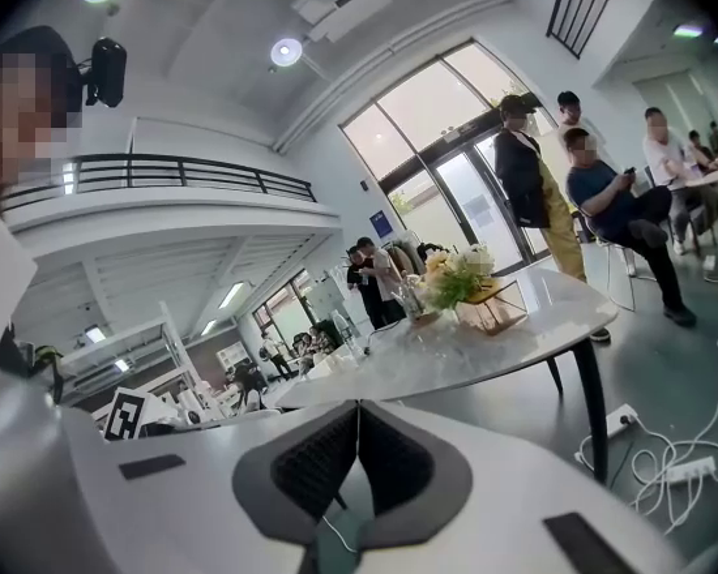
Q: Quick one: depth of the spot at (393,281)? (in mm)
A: It's roughly 2334 millimetres from the lens.
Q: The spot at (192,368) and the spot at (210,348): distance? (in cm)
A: Somewhere around 477.7 centimetres.
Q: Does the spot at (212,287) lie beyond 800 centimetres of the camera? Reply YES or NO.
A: NO
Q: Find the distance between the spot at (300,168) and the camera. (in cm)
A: 413.1 centimetres, roughly.
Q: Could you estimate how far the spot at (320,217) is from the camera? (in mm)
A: It's roughly 3580 millimetres from the lens.
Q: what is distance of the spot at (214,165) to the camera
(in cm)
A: Roughly 228.6 centimetres.
